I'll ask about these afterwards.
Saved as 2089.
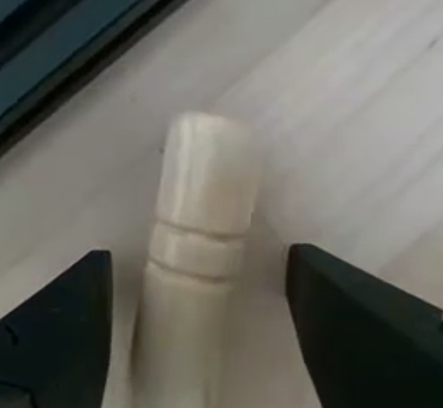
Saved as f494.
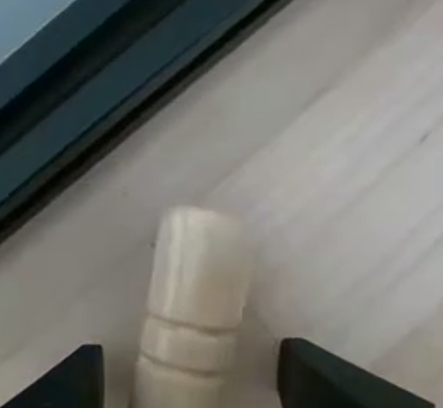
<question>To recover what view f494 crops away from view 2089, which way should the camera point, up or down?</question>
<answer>down</answer>
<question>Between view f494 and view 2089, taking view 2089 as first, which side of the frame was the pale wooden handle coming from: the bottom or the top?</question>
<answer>the top</answer>
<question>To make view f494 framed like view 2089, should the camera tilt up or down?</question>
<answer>down</answer>
